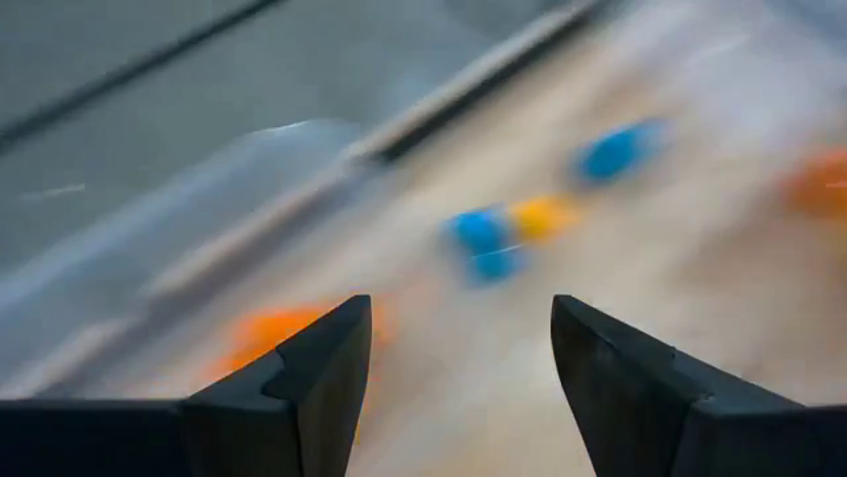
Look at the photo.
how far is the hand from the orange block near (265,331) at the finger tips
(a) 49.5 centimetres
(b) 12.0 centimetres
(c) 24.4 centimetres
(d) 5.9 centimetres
c
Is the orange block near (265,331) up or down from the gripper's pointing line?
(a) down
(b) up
a
